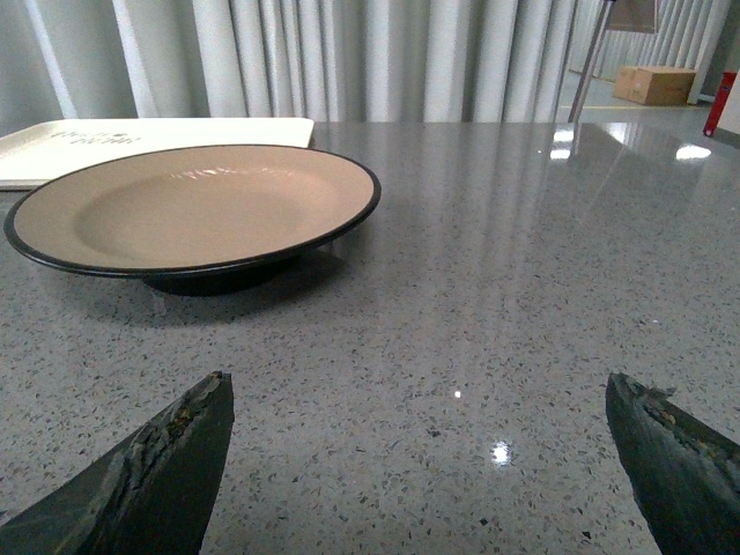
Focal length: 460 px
left/right distance from the fingertips to the plate seen at column 197, row 208
A rough figure will do. 141 millimetres left.
Give me the depth of the plate seen at column 197, row 208. A rough figure will do. 350 millimetres.
